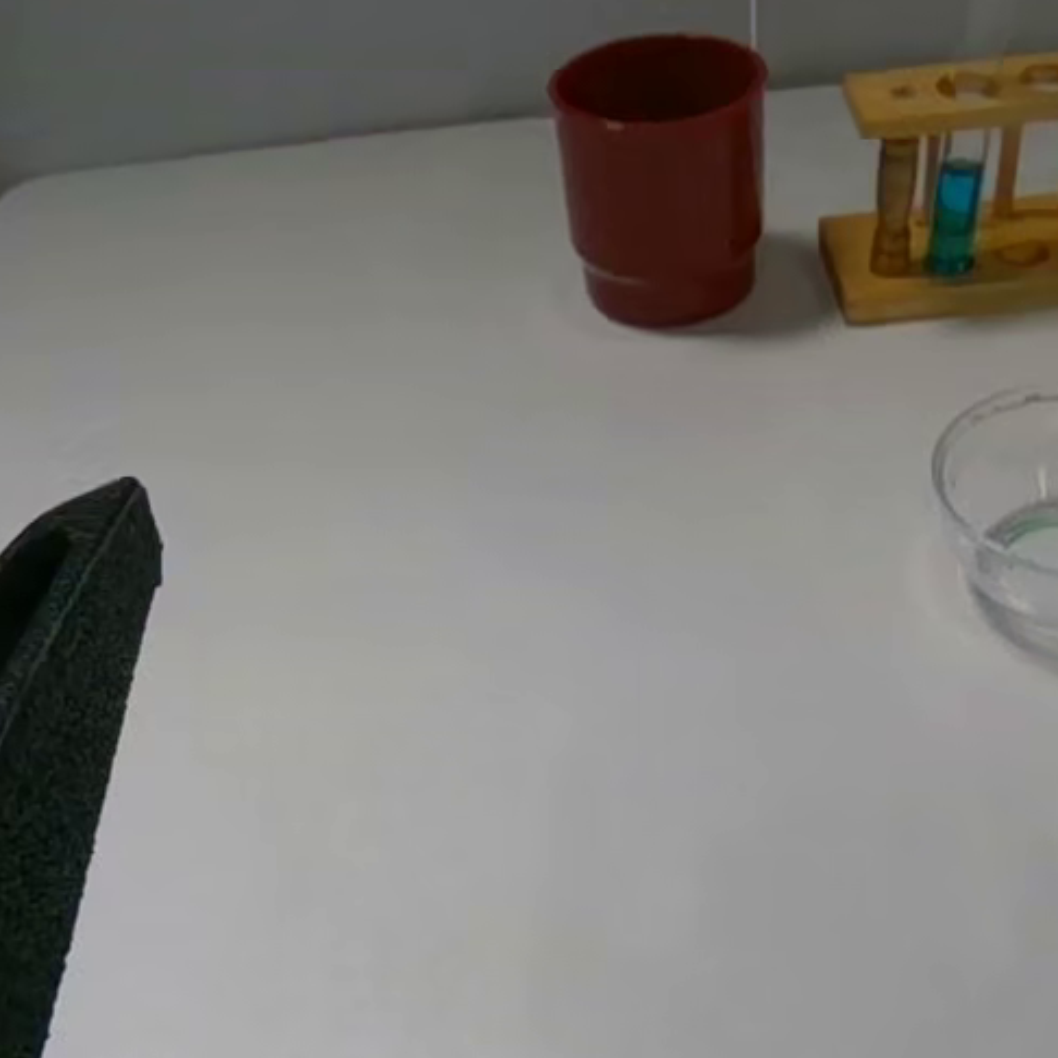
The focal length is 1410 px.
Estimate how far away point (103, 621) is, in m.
0.111
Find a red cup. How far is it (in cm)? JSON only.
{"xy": [680, 157], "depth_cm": 50.3}
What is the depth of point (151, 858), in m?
0.390
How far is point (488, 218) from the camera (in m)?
0.636
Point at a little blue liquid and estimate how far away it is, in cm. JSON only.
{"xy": [961, 179], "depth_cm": 52.0}
